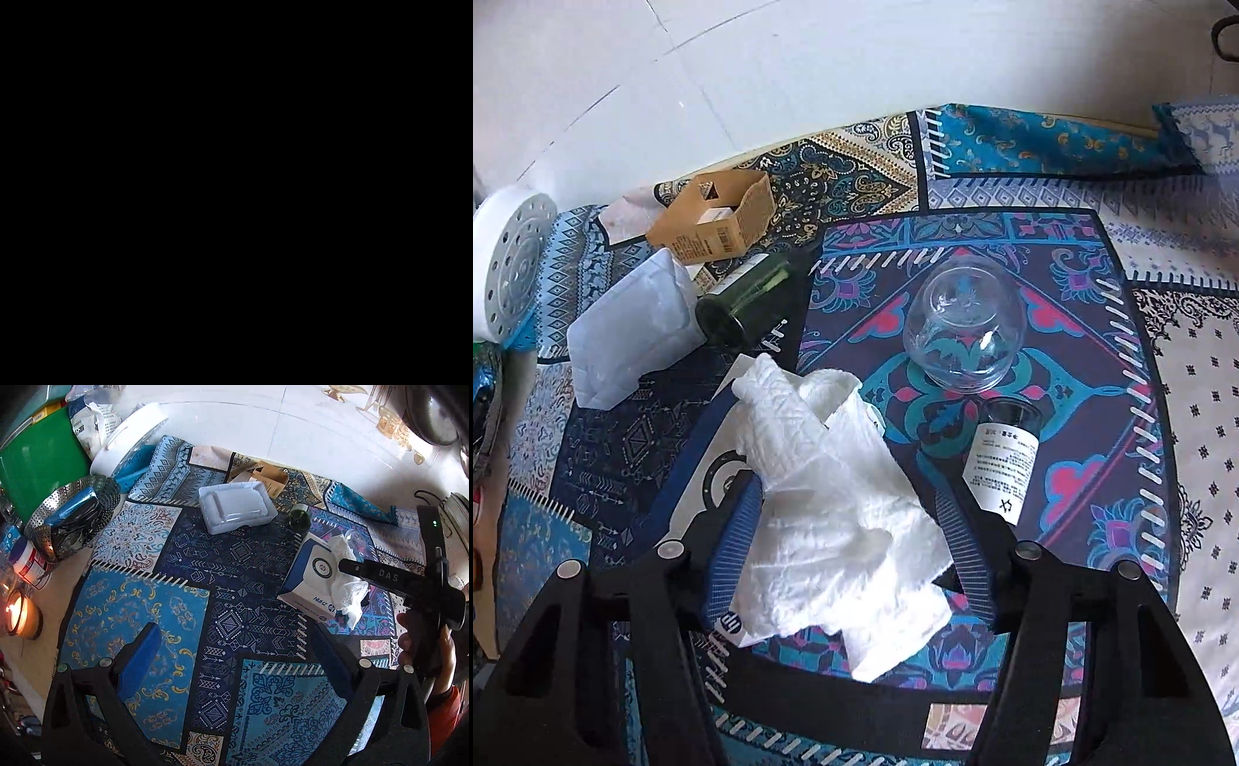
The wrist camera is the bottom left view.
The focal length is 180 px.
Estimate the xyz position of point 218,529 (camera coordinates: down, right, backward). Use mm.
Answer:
(-64, -25, -256)

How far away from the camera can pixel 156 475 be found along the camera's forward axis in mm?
287

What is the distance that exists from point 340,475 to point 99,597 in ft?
1.75

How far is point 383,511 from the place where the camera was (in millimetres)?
351

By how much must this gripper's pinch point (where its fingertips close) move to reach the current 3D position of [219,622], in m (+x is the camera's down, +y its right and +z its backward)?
(0.021, -0.019, -0.070)

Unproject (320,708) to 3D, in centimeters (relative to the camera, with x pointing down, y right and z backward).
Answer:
(16.5, 10.4, -15.6)

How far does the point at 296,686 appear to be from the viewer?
0.560 feet

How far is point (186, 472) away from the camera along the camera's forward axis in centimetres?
32.8

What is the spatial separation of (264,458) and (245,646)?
1.255ft

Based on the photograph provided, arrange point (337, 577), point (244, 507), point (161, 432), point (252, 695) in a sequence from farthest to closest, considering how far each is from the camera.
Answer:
point (161, 432), point (244, 507), point (337, 577), point (252, 695)

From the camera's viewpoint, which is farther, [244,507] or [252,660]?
[244,507]

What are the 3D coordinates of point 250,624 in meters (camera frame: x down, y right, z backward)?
(0.060, 0.018, -0.204)

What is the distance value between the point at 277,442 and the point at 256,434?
47mm

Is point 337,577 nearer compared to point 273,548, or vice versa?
point 337,577

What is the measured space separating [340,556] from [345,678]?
0.19 m

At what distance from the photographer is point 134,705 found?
0.443 feet

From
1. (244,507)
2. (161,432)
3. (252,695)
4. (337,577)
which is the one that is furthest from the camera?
(161,432)

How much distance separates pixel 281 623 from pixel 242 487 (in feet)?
0.71

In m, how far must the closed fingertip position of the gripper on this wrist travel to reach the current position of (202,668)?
0.09

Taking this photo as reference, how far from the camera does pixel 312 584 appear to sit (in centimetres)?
20.6

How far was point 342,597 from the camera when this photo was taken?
194 millimetres

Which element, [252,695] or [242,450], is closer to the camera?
[252,695]

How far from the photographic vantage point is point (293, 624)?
0.21m

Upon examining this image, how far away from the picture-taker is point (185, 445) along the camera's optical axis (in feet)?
1.02

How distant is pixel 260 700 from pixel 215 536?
0.747 ft

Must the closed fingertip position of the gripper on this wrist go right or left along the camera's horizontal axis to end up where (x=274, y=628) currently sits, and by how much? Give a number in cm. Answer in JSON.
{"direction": "right", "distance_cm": 4.8}

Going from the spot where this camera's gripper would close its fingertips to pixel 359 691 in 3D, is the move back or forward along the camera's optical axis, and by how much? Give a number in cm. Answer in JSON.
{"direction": "back", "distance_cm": 8.4}
